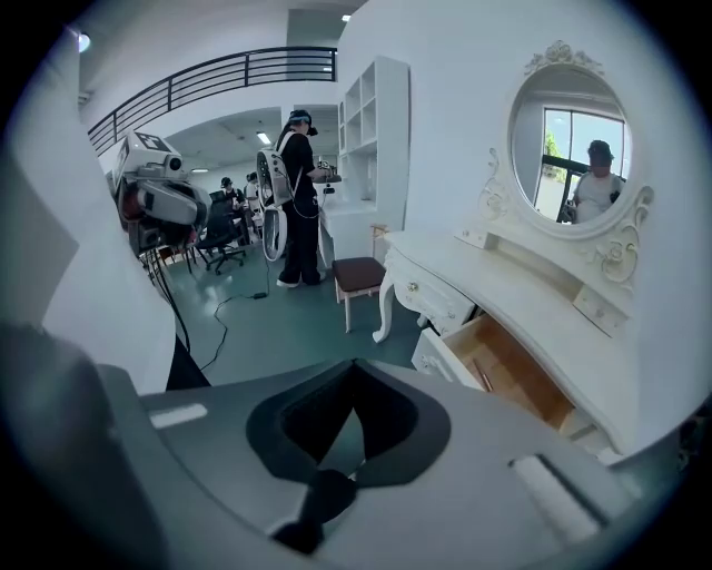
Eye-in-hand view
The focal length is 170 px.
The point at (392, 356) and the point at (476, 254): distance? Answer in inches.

approx. 31.4 in

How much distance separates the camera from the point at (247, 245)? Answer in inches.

approx. 107.8 in

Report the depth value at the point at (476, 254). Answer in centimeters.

approx. 56.3 cm

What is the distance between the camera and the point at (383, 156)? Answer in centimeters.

approx. 102.1 cm

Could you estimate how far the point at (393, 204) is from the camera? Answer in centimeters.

approx. 123.3 cm

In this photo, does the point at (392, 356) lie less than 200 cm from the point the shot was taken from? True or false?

true

